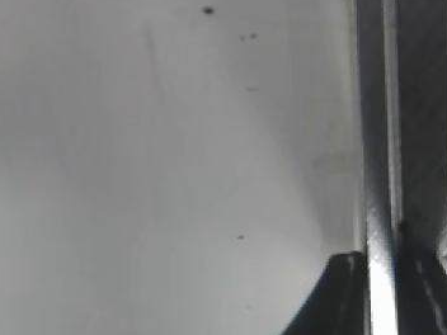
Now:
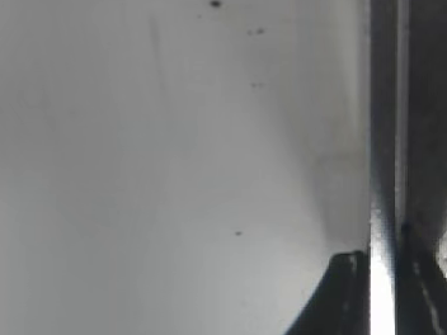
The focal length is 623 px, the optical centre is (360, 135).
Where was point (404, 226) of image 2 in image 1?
[401, 224]
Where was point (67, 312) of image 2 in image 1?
[84, 314]
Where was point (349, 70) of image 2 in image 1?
[345, 72]
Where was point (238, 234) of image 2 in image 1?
[244, 235]
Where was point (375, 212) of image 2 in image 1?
[370, 210]
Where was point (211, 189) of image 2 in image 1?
[216, 192]
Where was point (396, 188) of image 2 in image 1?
[395, 186]
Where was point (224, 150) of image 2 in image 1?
[227, 153]
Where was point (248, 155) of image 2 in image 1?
[251, 157]
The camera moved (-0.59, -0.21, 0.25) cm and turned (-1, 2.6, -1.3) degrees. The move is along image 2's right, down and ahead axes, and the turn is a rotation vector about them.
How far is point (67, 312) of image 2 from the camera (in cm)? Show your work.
In image 1: (84, 314)
Lens distortion: small
Corrected for the turn = (84, 314) rotated by (1, -2.6, 1.3) degrees = (47, 299)
Disparity in x = 47 - 67 = -20 px
Pixels from centre = 47 - 360 = -313 px
Depth = (focal length × move right - pixels from centre × move ahead) / disparity = (623 × (-0.59) - (-313) × 0.25) / (-20) = (-367.57 - (-78.25)) / (-20) = -289.32 / (-20) = 14.5 cm
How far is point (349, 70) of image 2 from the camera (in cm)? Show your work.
In image 1: (345, 72)
Lens distortion: small
Corrected for the turn = (345, 72) rotated by (1, -2.6, 1.3) degrees = (318, 60)
Disparity in x = 318 - 349 = -31 px
Pixels from centre = 318 - 360 = -42 px
Depth = (focal length × move right - pixels from centre × move ahead) / disparity = (623 × (-0.59) - (-42) × 0.25) / (-31) = (-367.57 - (-10.5)) / (-31) = -357.07 / (-31) = 11.5 cm
